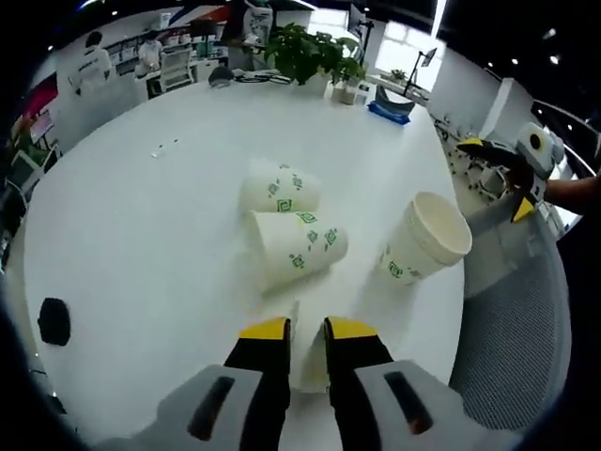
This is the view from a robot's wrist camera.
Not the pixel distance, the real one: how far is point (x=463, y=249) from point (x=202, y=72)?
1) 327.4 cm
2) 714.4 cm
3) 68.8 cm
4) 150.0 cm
1) 327.4 cm
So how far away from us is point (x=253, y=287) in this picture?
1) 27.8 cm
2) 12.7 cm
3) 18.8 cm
3) 18.8 cm
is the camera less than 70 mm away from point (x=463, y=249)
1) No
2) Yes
1) No
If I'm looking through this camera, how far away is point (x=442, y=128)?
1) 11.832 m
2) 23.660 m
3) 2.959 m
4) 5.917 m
3) 2.959 m
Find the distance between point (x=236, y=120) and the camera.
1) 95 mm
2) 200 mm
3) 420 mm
3) 420 mm
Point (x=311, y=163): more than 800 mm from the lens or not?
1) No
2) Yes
1) No
